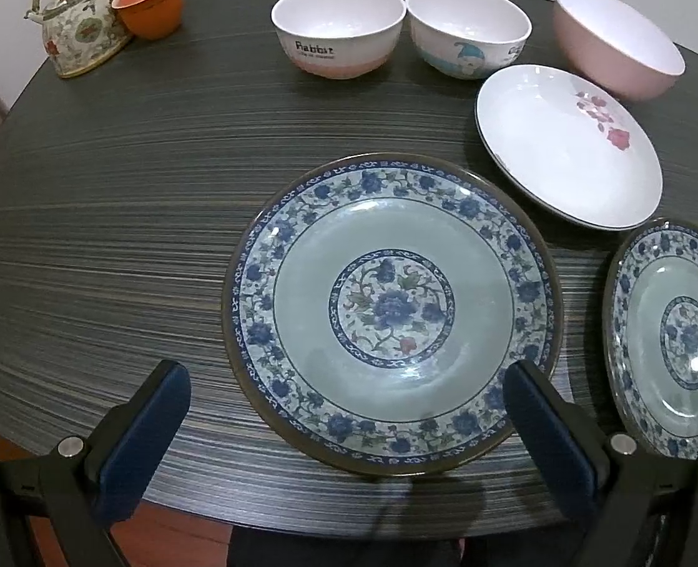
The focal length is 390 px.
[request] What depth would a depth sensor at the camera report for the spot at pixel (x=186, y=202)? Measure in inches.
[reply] The spot at pixel (x=186, y=202) sits about 10.4 inches away.
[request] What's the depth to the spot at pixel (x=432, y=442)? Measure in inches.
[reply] Roughly 7.4 inches.
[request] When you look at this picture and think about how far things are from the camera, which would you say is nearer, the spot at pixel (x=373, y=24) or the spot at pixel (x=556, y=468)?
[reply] It looks like the spot at pixel (x=556, y=468) is nearer.
